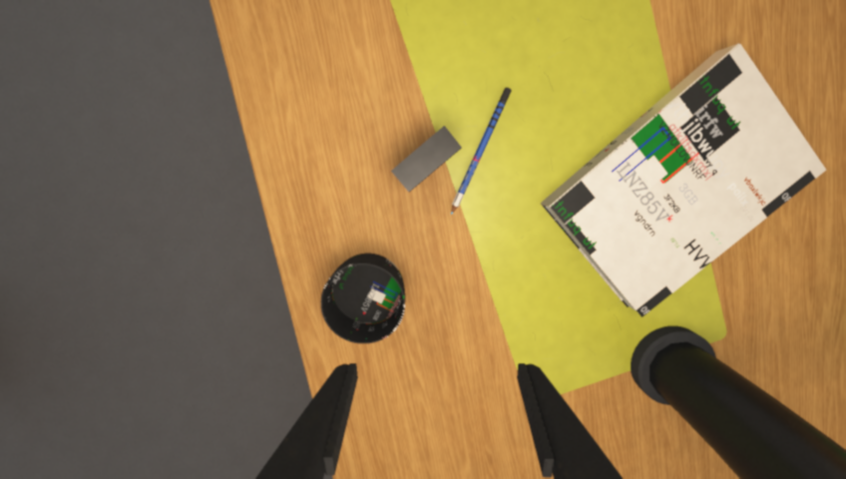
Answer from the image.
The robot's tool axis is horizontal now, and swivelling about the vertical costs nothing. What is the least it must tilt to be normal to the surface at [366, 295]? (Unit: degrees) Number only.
90
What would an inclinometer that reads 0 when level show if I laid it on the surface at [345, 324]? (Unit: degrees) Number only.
88
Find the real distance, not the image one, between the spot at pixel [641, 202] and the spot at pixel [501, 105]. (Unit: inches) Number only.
7
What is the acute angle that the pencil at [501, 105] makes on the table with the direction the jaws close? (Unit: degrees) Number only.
65
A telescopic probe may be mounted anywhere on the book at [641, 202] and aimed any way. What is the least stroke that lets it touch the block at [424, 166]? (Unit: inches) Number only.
4
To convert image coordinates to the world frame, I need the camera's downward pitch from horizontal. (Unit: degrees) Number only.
79
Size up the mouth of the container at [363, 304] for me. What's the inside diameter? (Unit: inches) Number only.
3
